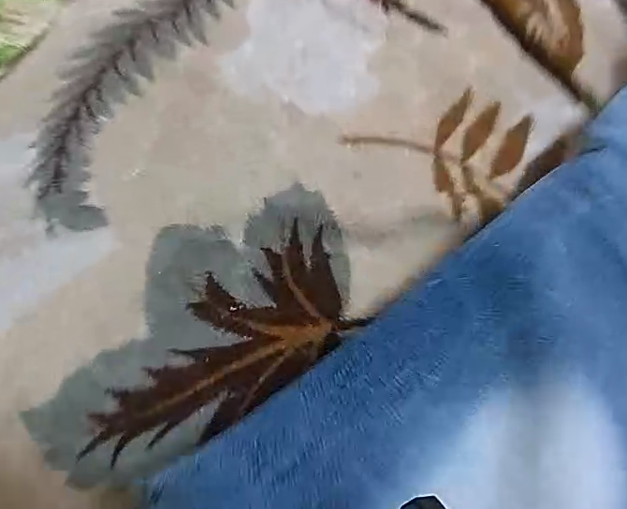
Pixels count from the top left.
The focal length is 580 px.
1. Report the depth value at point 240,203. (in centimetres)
about 24.0 cm
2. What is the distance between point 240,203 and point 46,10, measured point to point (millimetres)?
about 198 mm
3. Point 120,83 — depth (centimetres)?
about 28.0 cm
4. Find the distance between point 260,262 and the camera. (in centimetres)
about 22.5 cm
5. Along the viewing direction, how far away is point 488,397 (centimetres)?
about 15.7 cm
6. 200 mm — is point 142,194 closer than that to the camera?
no
